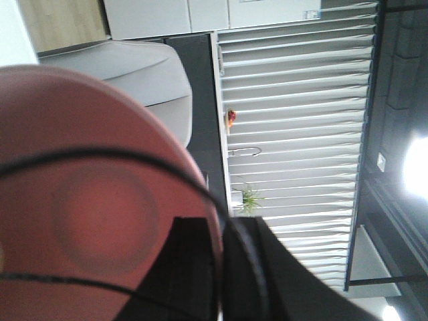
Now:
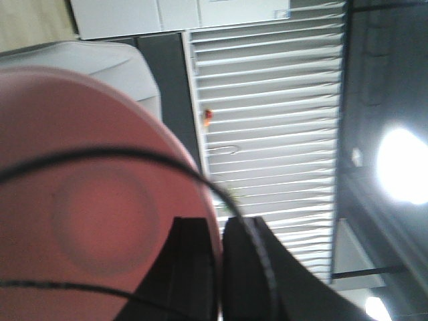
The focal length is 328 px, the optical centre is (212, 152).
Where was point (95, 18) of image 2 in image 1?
[126, 16]
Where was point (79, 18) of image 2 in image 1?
[110, 16]
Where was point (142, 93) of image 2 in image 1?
[174, 92]
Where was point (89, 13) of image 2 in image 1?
[120, 11]
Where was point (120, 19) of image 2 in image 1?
[150, 18]
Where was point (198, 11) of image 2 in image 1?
[227, 11]
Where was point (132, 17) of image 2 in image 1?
[161, 16]
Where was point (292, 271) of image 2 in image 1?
on the gripper
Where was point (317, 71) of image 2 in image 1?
[345, 73]
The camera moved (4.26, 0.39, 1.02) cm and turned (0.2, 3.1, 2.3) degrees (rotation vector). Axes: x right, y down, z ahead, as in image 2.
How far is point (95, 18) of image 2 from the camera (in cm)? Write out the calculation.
Match in image 1: (126, 16)
Lens distortion: small
Corrected for the turn = (126, 16) rotated by (-0.2, -3.1, -2.3) degrees = (101, 19)
Shift in x = 101 - 95 = 6 px, too small to triangulate
Depth by eye: about 286.7 cm
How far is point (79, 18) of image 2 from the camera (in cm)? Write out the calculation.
Match in image 1: (110, 16)
Lens distortion: small
Corrected for the turn = (110, 16) rotated by (-0.2, -3.1, -2.3) degrees = (85, 19)
Shift in x = 85 - 79 = 6 px, too small to triangulate
Depth by eye: about 286.9 cm
